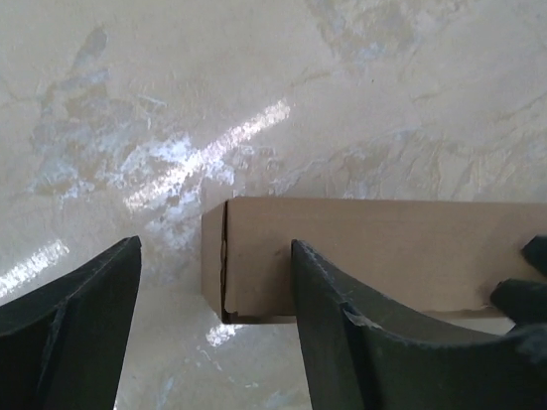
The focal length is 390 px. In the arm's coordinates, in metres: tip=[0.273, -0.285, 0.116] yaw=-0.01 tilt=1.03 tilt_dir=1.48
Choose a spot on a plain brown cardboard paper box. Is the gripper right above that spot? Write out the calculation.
Plain brown cardboard paper box: at (435, 255)
Spot straight below the gripper: (202, 250)
Error right in the image ≈ 0.098 m
Error up in the image ≈ -0.003 m
Image right, in the arm's axes = (cos(yaw), sin(yaw)) = (cos(-0.01), sin(-0.01)) = (1.000, -0.010)
Image up, in the arm's axes = (-sin(yaw), cos(yaw)) = (0.010, 1.000)
Move = error right * image right + error up * image up = 0.098 * (1.000, -0.010) + (-0.003) * (0.010, 1.000) = (0.098, -0.004) m
Goal = tip + move = (0.273, -0.285) + (0.098, -0.004) = (0.371, -0.289) m
Length of the move = sqrt(0.098^2 + (-0.004)^2) = 0.098 m
Lined up (within 0.02 m)? 0.098 >= 0.02, so no
